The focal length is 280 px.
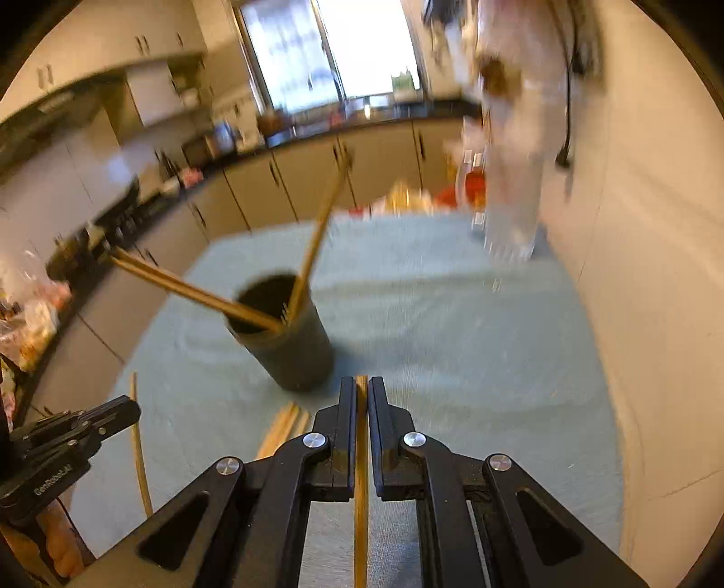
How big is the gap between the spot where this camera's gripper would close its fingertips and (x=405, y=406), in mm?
130

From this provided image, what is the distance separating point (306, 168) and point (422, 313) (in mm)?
1284

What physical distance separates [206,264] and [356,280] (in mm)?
364

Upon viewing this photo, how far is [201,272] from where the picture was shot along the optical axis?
514mm

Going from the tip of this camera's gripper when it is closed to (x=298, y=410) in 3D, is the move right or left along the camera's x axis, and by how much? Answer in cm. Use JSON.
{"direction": "left", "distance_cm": 5.9}

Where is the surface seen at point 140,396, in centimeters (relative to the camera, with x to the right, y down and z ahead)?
(-32.5, 12.8, 31.1)

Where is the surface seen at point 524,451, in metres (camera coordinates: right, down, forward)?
(0.142, 0.118, 0.181)

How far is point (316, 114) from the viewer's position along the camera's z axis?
153.2cm

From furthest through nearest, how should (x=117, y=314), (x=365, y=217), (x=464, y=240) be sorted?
(x=117, y=314)
(x=365, y=217)
(x=464, y=240)

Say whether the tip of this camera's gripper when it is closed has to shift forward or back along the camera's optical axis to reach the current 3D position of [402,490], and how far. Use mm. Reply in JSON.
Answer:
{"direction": "back", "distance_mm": 66}

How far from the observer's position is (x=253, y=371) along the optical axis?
306 mm

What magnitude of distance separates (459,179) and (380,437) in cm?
38.3

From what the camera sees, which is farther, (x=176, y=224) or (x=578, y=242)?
(x=176, y=224)

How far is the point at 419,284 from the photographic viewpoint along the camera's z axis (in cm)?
34.7

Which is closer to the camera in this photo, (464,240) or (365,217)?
(464,240)

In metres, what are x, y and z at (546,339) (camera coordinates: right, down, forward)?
(0.204, 0.030, 0.247)

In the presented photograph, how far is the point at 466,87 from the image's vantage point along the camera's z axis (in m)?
1.012

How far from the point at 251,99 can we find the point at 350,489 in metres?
2.176

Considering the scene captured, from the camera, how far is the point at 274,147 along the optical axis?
1.219 metres

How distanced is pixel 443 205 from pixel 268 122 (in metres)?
1.319

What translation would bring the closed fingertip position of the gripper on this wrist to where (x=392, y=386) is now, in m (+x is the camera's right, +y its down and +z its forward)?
(0.033, 0.035, 0.129)

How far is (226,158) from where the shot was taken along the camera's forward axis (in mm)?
1337

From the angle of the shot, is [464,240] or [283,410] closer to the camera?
[283,410]

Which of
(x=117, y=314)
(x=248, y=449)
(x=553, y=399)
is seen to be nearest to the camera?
(x=553, y=399)

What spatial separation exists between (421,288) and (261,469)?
0.997 feet

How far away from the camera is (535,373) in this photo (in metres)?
0.227

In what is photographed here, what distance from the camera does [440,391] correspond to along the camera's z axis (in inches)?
9.56
